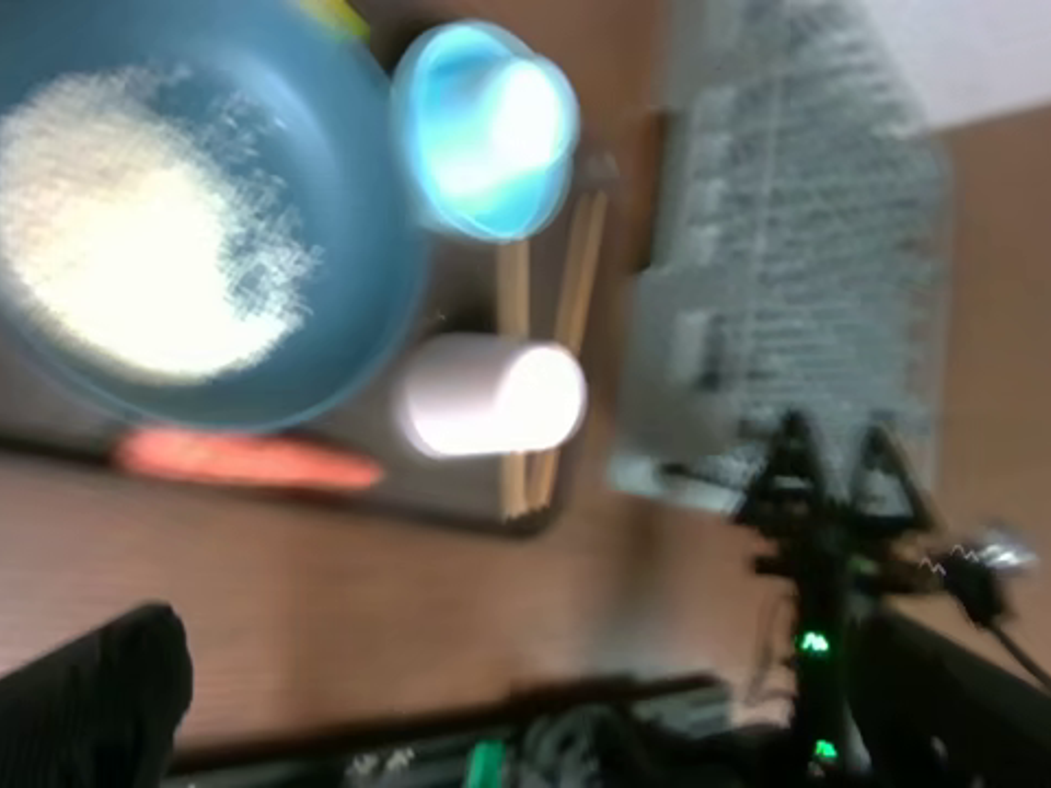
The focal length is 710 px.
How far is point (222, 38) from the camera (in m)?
0.33
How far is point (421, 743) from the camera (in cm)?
41.2
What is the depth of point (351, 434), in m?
0.40
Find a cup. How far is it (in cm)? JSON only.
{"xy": [493, 390], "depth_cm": 37.7}
